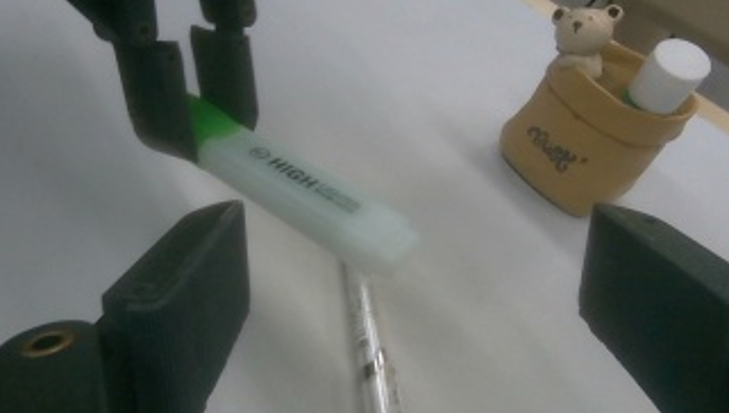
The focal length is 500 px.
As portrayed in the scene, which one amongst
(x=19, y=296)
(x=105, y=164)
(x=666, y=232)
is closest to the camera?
(x=666, y=232)

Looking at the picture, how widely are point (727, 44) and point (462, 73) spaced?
4.740 ft

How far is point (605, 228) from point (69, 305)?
194mm

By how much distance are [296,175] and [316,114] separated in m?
0.152

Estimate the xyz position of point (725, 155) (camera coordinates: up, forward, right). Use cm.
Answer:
(4.0, 37.9, 28.2)

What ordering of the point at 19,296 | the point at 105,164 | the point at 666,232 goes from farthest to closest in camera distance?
the point at 105,164 → the point at 19,296 → the point at 666,232

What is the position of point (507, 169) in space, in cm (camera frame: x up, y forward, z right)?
(2.4, 31.2, 9.1)

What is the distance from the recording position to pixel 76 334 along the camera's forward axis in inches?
2.49

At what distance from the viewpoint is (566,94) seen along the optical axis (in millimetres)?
262

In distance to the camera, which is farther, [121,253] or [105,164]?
[105,164]

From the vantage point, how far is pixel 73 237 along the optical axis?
0.215m

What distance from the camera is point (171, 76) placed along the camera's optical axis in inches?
6.20

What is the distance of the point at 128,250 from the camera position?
0.711 feet

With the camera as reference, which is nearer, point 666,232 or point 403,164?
point 666,232

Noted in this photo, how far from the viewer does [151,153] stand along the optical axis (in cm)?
25.8

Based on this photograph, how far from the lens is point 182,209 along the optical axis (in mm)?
237

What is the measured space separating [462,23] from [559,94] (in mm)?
206

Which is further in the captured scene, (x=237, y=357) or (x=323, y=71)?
(x=323, y=71)

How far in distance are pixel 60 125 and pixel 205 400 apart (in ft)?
0.775

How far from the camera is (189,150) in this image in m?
0.173

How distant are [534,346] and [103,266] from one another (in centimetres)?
19.2

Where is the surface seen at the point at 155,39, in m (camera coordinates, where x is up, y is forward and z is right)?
(0.052, 0.152, -0.065)

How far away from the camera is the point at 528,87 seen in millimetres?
388
